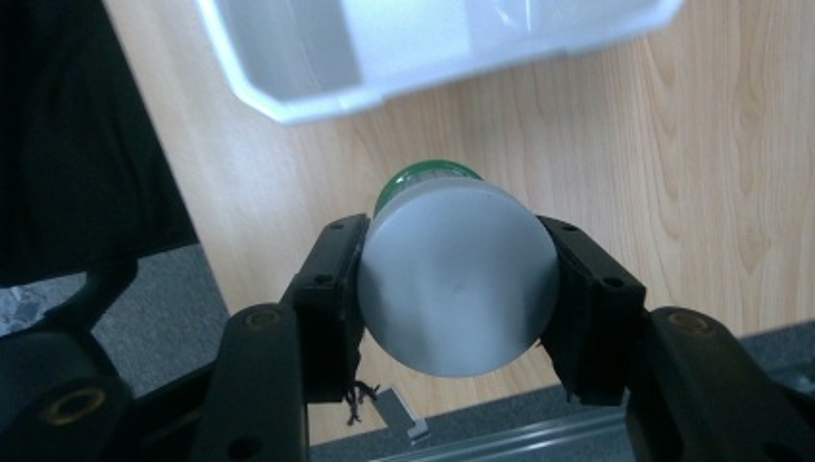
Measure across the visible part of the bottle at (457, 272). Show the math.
Real size ~ 4.1 cm
Edge pixels: (401, 363), (507, 193)
Apparent size = sqrt((507 - 401)**2 + (363 - 193)**2) = 200 px
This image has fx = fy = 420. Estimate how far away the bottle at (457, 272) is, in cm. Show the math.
Depth = focal length * real size / apparent size = 420 * 4.1 / 200 = 8.6 cm
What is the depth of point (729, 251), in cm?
33.4
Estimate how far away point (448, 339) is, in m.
0.086
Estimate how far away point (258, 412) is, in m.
0.052
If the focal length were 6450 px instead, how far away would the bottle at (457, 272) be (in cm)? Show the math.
Depth = focal length * real size / apparent size = 6450 * 4.1 / 200 = 132.2 cm
